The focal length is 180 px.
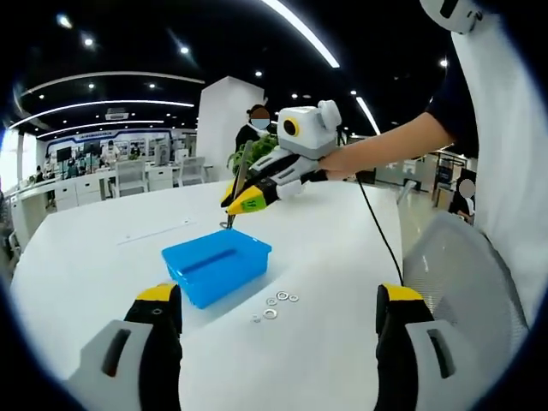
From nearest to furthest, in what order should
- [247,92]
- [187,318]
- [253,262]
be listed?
[187,318] < [253,262] < [247,92]

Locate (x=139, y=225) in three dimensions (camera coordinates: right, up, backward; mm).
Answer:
(-433, -62, -442)

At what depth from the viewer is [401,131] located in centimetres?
22.6

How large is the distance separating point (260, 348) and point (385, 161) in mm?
324

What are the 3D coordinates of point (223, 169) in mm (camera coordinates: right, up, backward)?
(-987, 651, -3125)

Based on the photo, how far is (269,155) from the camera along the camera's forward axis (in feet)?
0.89

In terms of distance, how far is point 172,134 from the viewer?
16.125 feet

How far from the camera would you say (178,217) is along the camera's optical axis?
54.7 centimetres

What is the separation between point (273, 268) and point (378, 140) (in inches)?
11.76

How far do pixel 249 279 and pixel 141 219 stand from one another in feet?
1.52

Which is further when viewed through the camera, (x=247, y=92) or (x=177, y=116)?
(x=177, y=116)

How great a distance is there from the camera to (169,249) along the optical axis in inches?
10.63

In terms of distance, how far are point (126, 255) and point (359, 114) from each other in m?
5.53

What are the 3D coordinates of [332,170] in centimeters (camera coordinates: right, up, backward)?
(8.4, 5.4, -26.4)

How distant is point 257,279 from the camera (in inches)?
11.86

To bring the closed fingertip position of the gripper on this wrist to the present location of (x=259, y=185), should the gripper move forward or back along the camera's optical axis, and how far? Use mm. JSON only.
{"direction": "forward", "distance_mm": 106}

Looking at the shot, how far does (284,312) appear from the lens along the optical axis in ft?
0.75

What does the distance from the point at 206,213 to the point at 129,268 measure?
37.0cm

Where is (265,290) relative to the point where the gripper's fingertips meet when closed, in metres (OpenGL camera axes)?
(-0.023, -0.081, -0.158)

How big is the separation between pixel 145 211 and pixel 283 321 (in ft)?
2.09

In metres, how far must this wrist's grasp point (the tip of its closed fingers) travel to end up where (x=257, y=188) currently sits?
0.13

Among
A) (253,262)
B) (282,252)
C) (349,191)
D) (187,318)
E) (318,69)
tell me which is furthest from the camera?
(318,69)

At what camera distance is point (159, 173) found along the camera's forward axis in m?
2.21

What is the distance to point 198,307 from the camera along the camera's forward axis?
0.21 metres

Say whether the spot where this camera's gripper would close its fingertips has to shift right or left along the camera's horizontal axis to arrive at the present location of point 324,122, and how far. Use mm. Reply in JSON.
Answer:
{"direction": "right", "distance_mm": 57}

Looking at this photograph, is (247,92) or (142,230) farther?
(247,92)

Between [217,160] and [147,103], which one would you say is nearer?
[217,160]
